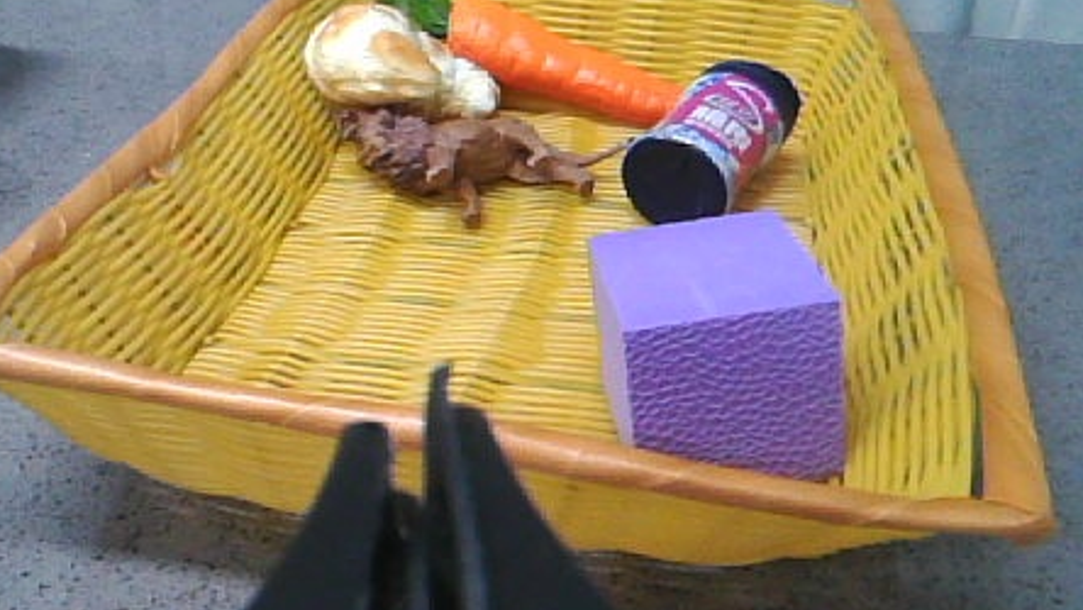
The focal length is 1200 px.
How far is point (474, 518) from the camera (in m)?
0.091
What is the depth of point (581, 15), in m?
0.619
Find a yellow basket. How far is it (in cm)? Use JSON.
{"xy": [225, 298], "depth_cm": 45.4}
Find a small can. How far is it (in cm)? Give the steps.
Location: (686, 169)
Edge pixels: (642, 213), (782, 73)
Span in the image = √((782 − 642)² + (213 − 73)²) = 198 px
Physical span ≈ 8.8 cm
Distance = focal length × physical span / span in the image = 1200 × 8.8 / 198 = 53.3 cm
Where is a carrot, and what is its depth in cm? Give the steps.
Location: (530, 59)
Edge pixels: (495, 76), (525, 14)
Span in the image = √((525 − 495)² + (76 − 14)²) = 69 px
Physical span ≈ 3.4 cm
Distance = focal length × physical span / span in the image = 1200 × 3.4 / 69 = 59.1 cm
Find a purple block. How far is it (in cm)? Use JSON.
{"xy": [720, 315], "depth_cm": 32.9}
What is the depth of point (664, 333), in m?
0.330
